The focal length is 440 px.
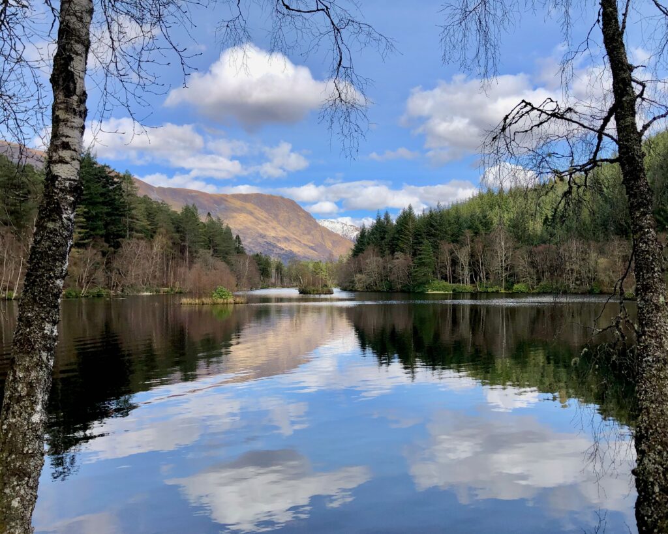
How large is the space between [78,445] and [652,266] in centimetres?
943

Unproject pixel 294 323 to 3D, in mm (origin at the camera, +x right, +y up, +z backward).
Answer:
(-2799, -3979, -30938)

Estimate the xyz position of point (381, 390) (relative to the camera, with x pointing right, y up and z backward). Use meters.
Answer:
(1.33, -3.43, -12.06)

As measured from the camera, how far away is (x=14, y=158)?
139 inches

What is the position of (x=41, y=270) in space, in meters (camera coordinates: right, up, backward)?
(-2.14, -0.03, -3.19)

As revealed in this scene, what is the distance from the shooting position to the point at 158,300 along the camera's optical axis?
56938 mm

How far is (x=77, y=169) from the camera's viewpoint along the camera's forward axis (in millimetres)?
3332

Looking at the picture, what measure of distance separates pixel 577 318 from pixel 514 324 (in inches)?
204

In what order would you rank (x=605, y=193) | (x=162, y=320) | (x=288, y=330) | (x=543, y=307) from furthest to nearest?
(x=543, y=307) > (x=162, y=320) > (x=288, y=330) > (x=605, y=193)

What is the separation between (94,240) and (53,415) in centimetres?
7184

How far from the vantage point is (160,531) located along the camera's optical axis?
5.38 metres

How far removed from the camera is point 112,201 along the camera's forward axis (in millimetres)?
76500

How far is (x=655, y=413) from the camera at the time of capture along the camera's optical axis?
3.79 meters

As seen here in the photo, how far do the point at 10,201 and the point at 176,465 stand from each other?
508 cm

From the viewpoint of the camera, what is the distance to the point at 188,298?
52.5 meters

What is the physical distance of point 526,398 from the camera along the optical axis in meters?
11.2

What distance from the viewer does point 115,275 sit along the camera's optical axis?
72000 millimetres

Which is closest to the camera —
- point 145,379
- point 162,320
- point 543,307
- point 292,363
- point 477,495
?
point 477,495

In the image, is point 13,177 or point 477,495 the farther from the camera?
point 477,495

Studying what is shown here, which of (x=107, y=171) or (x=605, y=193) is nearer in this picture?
(x=605, y=193)

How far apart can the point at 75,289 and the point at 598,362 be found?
63850 millimetres

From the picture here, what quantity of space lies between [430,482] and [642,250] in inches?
176

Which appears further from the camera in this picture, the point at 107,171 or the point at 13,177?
the point at 107,171
